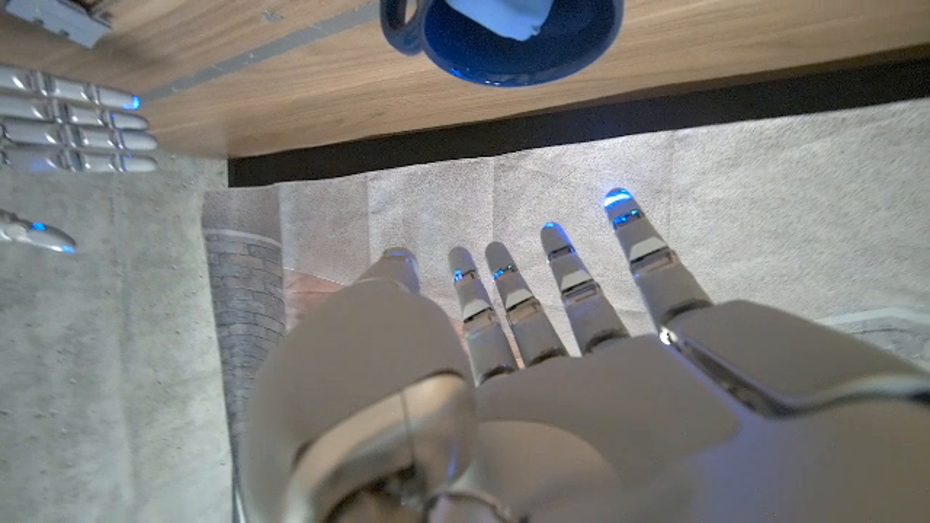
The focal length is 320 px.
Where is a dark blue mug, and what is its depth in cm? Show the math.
Position in the image: (488, 58)
Edge pixels: (391, 43), (611, 43)
Size in pixels = 611 - 391 = 220 px
Physical size ≈ 10.7 cm
Distance = focal length · physical size / size in pixels = 320 · 10.7 / 220 = 15.6 cm
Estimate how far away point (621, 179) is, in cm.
38.9
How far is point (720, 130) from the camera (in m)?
0.344
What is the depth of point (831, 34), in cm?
29.1
